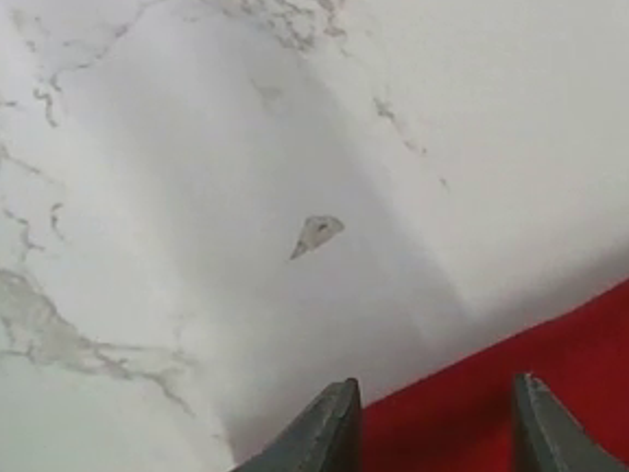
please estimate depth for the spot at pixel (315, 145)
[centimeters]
Roughly 16.3 centimeters
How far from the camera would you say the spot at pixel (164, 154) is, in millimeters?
Roughly 169 millimeters
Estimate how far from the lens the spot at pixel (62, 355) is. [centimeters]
Roughly 18.3 centimeters
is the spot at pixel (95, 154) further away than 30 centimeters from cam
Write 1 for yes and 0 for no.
0
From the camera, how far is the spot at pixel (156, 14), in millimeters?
Roughly 164 millimeters
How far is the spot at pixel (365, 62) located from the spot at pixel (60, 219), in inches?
Roughly 2.7 inches
